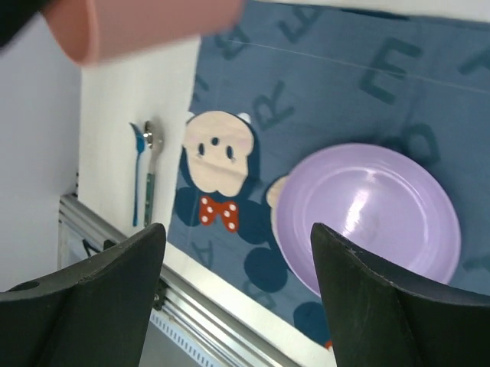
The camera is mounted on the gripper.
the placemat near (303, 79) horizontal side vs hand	Right.
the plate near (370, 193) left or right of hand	Right.
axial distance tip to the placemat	25 cm.
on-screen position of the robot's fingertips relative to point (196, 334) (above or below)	Above.
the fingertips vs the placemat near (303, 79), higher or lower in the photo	Lower.
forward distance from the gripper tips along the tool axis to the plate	13 cm.
